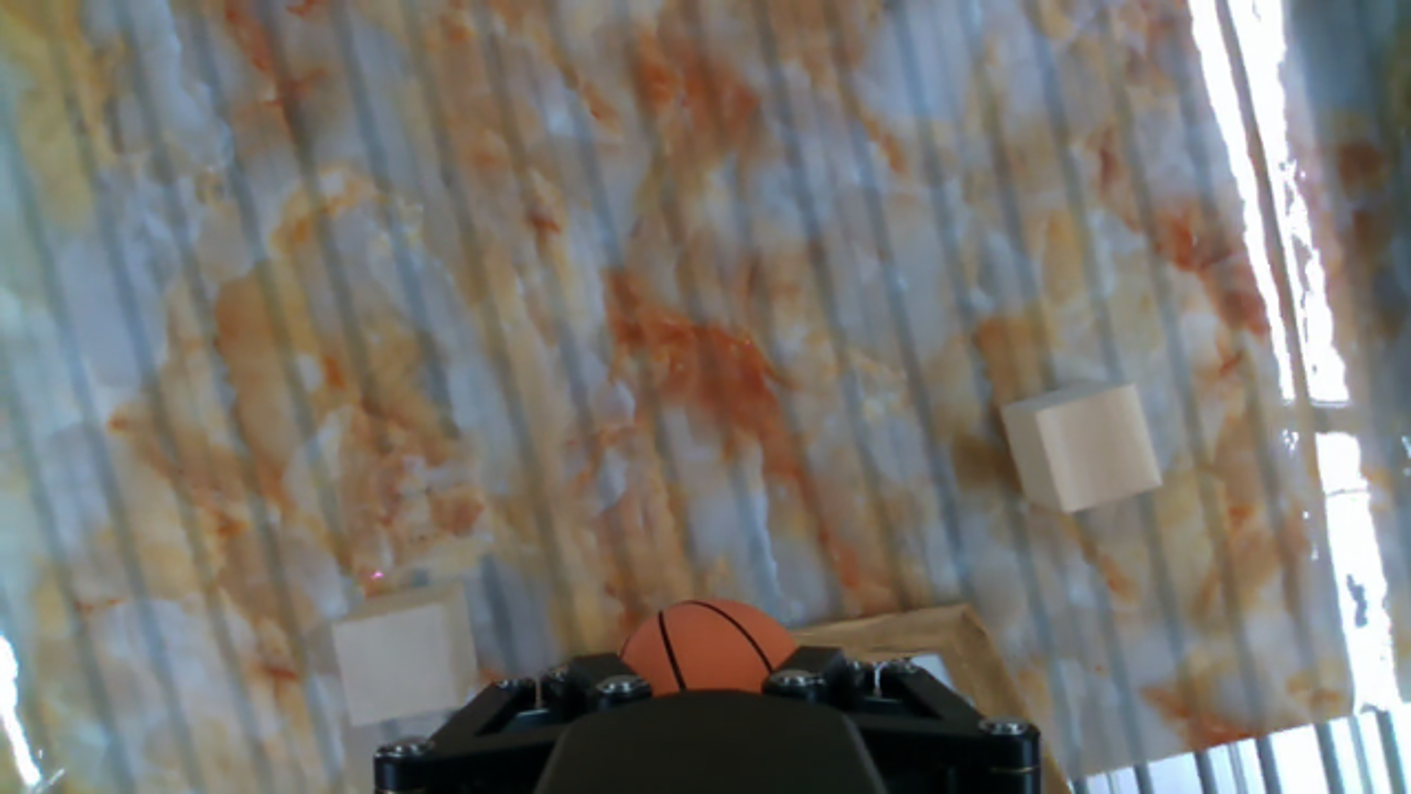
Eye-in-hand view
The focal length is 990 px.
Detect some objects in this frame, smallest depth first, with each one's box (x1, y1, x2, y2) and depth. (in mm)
white cube: [333, 584, 476, 726]; 543 mm
white cube: [1003, 384, 1162, 514]; 557 mm

